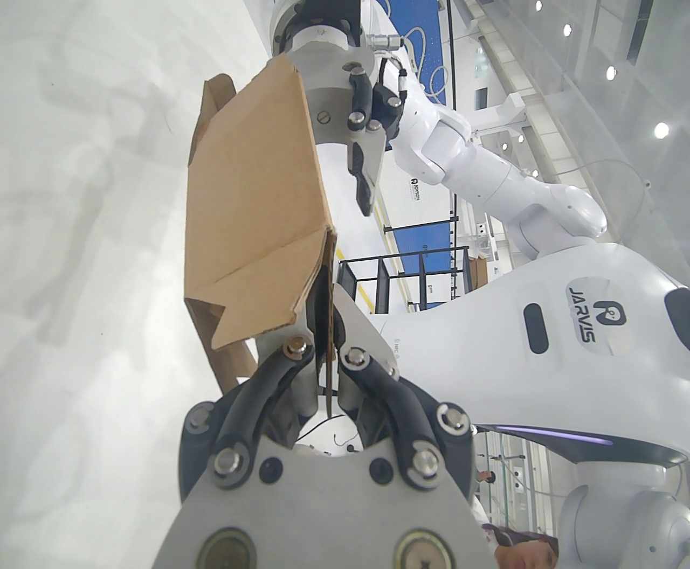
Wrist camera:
the depth at the surface at x=474, y=89?
Answer: approx. 4.79 m
Which of the surface at x=340, y=307 and the surface at x=271, y=397 is the camera farther from?
Answer: the surface at x=340, y=307
What depth does the camera see the surface at x=443, y=203 at?
Answer: approx. 3.50 m
